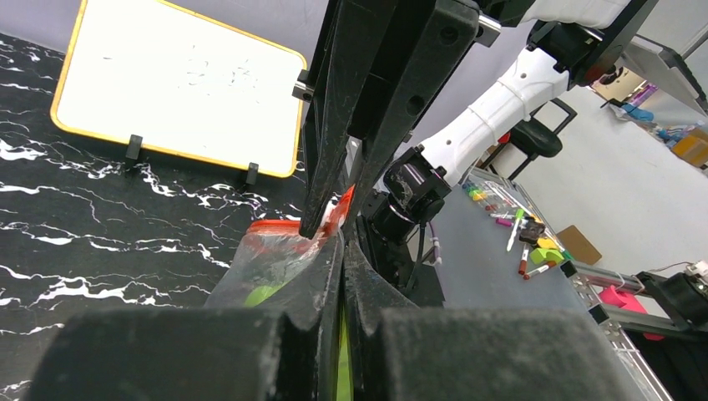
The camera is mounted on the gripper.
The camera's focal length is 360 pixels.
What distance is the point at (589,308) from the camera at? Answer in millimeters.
716
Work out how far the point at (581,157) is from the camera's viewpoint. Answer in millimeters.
2350
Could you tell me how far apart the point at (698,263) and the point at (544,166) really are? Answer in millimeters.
1851
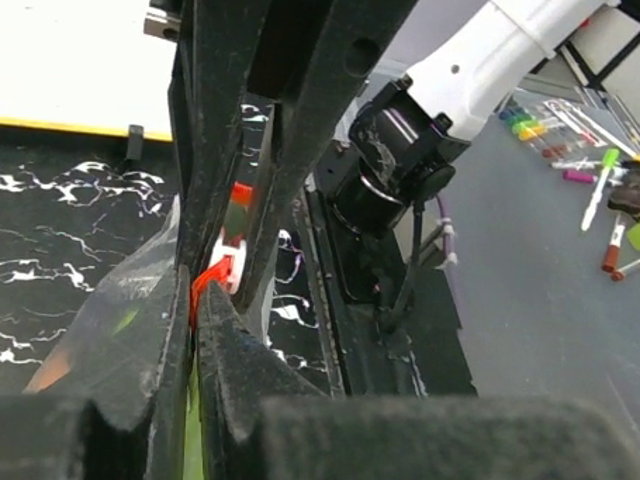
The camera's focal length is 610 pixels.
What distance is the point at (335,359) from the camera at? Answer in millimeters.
503
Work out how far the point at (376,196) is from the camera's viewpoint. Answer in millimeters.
550
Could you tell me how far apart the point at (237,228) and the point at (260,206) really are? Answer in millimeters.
15
